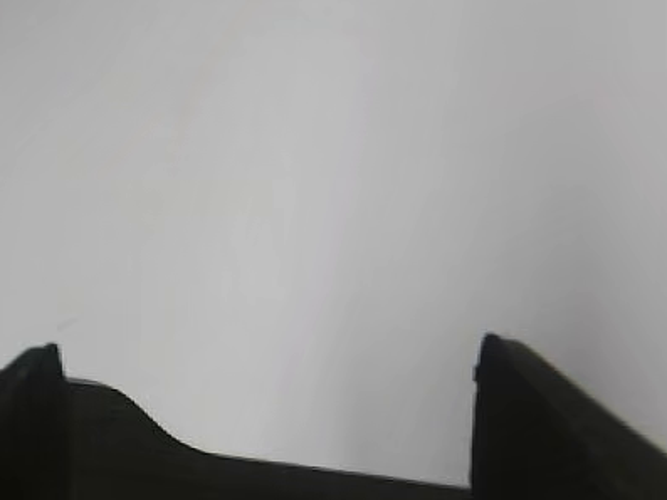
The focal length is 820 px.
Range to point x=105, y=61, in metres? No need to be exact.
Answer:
Approximately 0.43 m
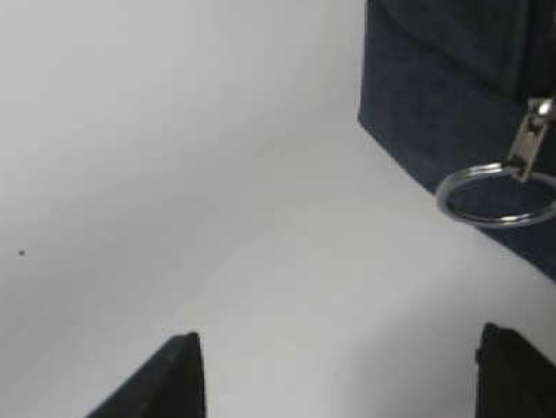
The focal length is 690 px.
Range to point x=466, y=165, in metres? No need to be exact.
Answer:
Approximately 0.17 m
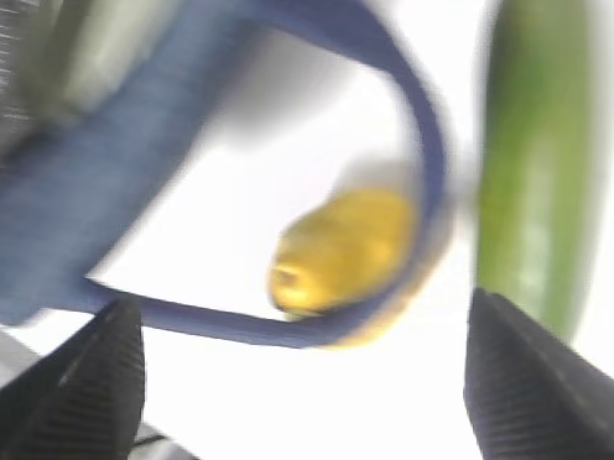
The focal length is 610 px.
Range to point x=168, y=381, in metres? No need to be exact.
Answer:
Approximately 0.46 m
